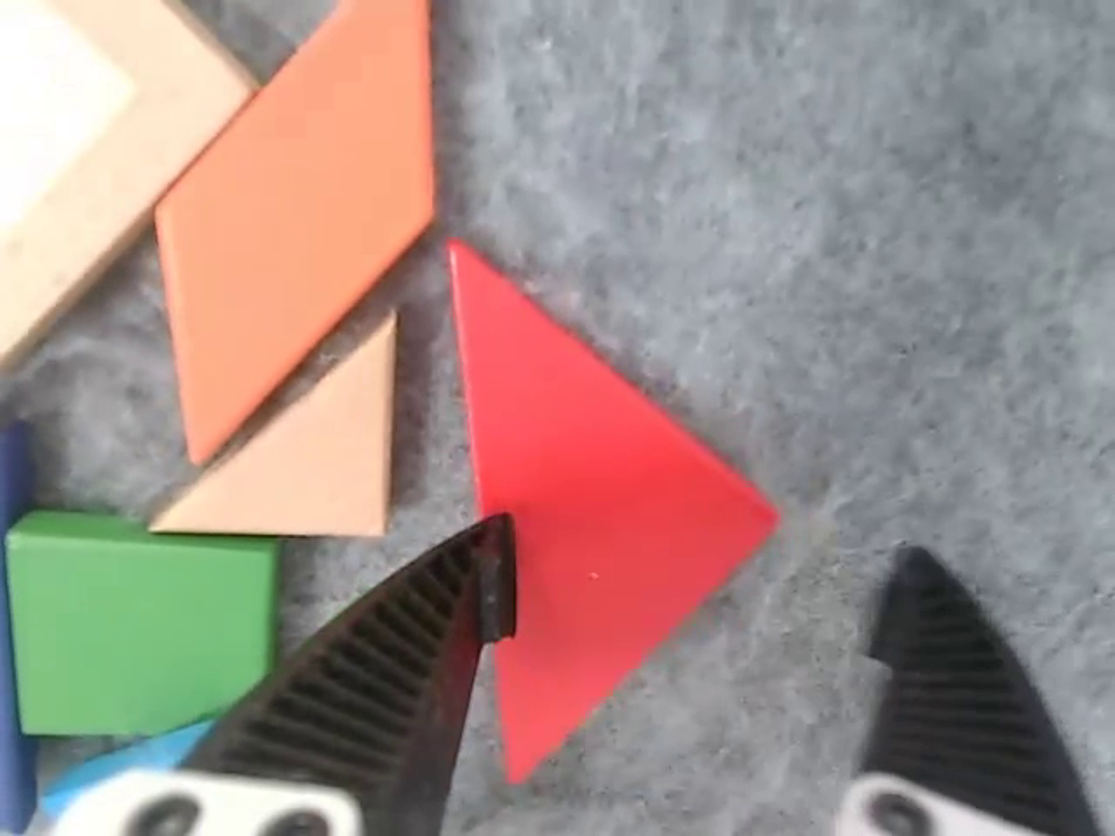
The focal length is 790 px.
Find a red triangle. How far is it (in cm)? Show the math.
Pixel: (593, 505)
Edges: (479, 512), (748, 482)
Size in pixels = √((748 − 479)² + (512 − 482)²) = 271 px
Physical size ≈ 4.3 cm
Depth = focal length × physical size ÷ size in pixels = 790 × 4.3 ÷ 271 = 12.5 cm
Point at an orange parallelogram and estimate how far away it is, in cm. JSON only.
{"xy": [298, 209], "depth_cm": 10.3}
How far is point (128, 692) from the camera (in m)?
0.123
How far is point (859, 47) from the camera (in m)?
0.119
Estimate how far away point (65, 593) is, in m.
0.115
